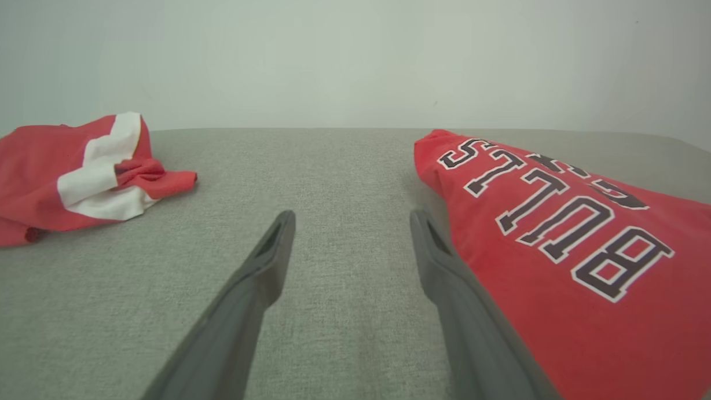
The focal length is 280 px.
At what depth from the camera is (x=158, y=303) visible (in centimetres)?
17.2

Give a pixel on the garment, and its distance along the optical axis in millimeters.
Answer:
[587, 268], 157 millimeters

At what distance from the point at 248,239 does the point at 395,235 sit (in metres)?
0.116

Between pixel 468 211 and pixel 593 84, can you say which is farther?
pixel 593 84

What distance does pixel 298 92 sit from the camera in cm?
55.1

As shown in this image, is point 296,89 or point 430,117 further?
point 430,117

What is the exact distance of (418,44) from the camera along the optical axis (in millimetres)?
531

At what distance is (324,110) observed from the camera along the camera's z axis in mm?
574

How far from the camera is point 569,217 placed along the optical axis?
17.9 centimetres

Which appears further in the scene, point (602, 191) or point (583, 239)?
point (602, 191)

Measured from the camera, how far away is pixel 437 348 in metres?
0.158

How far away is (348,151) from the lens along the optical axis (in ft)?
1.124

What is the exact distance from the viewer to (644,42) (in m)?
0.569

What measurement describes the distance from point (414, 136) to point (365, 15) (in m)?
0.262

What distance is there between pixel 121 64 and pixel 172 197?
16.58 inches

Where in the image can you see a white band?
(78, 175)

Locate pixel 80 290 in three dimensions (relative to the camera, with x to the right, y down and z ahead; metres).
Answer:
(-0.187, 0.061, 0.176)

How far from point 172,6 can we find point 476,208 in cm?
57.3

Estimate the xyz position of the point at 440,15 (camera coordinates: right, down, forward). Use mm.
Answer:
(153, -331, 510)
